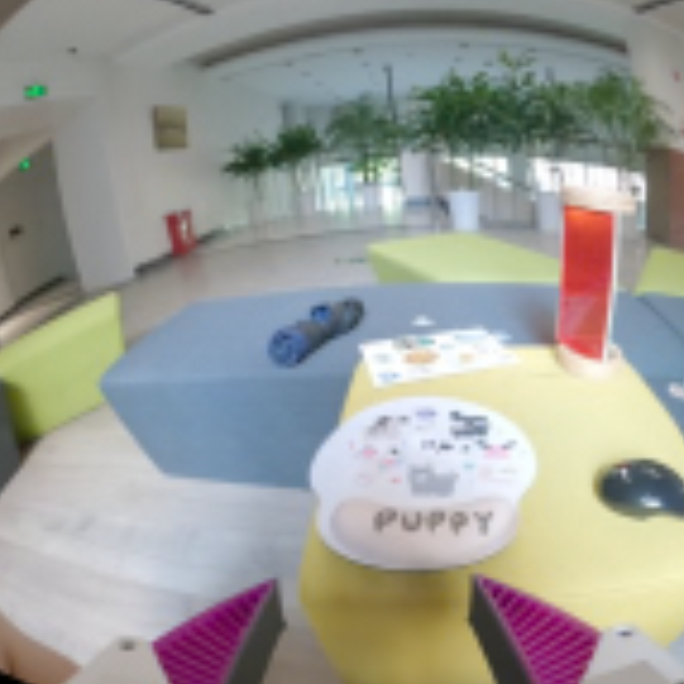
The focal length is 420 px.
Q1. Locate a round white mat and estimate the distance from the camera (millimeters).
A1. (423,480), 363 mm

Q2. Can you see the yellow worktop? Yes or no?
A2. yes

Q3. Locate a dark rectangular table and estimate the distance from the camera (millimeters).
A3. not visible

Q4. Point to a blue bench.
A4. (236,380)

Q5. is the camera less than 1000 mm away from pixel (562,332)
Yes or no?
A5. yes

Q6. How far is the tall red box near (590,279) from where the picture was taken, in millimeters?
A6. 460 mm

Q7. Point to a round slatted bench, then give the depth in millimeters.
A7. round slatted bench not found

